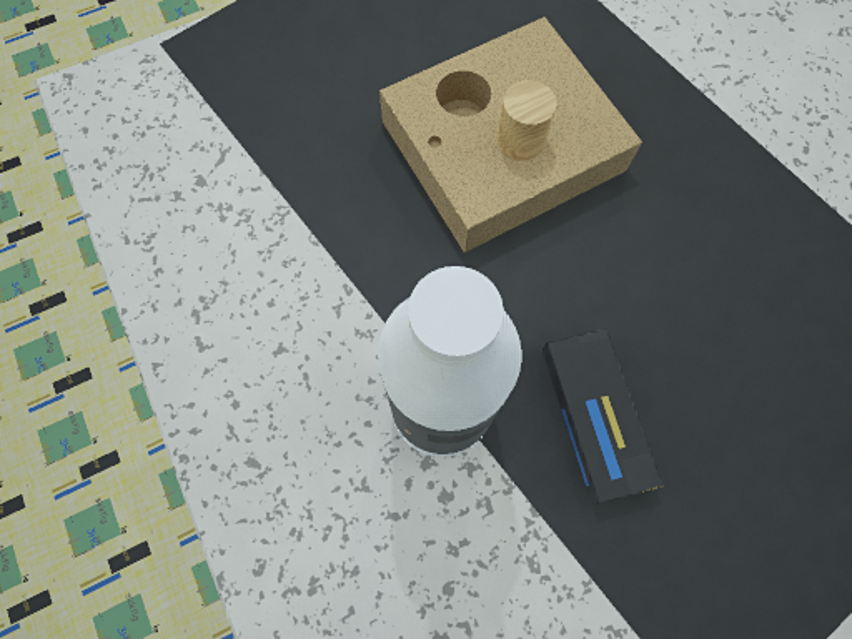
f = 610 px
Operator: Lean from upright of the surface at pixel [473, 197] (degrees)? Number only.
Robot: 90
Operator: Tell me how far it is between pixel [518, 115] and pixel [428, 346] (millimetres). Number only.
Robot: 192
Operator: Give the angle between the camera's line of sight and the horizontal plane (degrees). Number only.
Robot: 71
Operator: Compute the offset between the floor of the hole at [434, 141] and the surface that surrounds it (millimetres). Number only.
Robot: 5
